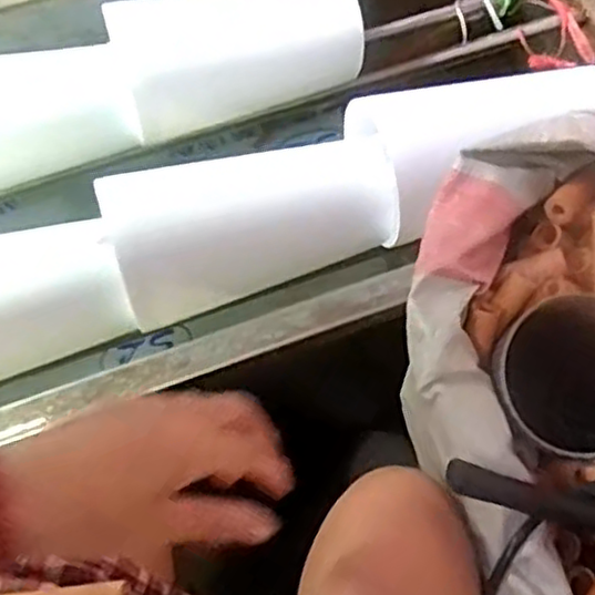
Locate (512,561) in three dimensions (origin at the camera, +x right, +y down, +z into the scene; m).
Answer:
(0.130, 0.159, 0.446)

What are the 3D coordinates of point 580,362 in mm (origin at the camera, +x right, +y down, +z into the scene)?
(201, 47, 524)

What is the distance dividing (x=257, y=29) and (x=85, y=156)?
0.663ft

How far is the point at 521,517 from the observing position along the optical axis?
44.9cm

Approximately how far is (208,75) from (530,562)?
514mm

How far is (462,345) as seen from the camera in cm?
48.9

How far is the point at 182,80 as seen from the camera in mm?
723

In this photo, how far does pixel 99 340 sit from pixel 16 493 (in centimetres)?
33.2

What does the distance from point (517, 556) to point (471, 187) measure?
0.811ft

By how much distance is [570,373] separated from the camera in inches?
20.63

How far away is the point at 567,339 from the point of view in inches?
20.77

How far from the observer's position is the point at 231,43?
0.73 meters

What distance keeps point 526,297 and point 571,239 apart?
0.08 metres

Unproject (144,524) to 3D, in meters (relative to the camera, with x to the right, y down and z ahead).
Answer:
(-0.067, 0.102, 0.351)

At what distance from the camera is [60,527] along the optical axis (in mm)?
336

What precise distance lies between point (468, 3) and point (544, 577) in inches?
25.91

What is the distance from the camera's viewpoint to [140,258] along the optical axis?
0.63 metres

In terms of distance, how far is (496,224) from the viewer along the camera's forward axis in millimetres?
512
